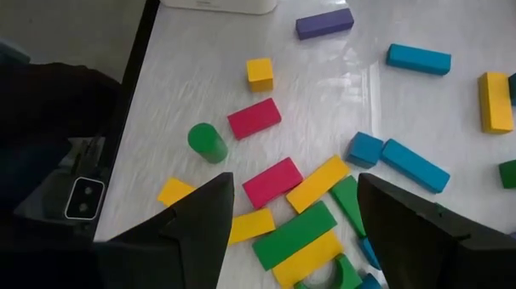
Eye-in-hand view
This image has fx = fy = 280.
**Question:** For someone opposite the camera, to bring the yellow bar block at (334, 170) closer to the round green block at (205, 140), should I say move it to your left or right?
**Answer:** right

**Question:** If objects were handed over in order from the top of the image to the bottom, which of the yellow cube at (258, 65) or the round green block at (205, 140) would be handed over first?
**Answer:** the yellow cube

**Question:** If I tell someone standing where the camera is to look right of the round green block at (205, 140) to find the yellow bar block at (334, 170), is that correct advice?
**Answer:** yes

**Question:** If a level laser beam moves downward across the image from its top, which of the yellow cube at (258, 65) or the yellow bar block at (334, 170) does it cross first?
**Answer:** the yellow cube

